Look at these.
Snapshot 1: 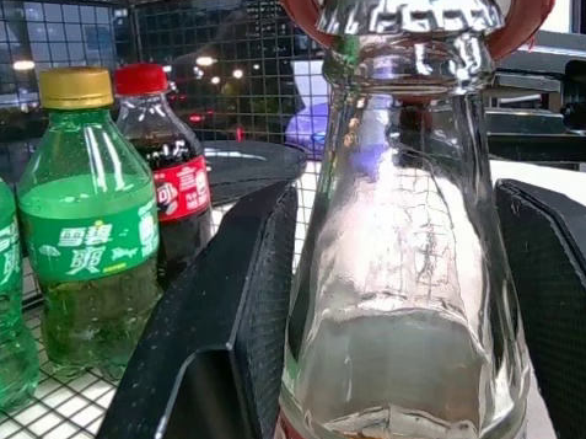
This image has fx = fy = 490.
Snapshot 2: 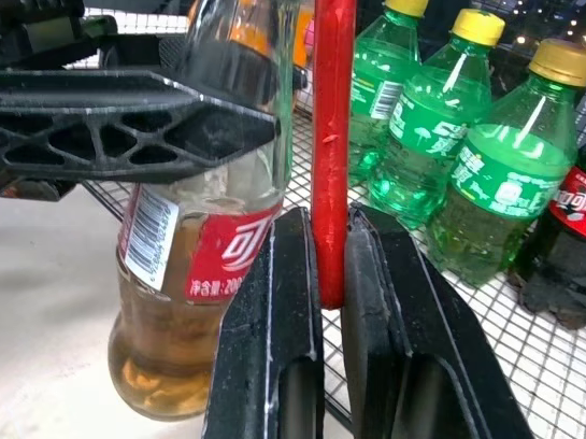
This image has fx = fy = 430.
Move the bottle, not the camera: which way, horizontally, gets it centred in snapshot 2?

left

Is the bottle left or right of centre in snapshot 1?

left

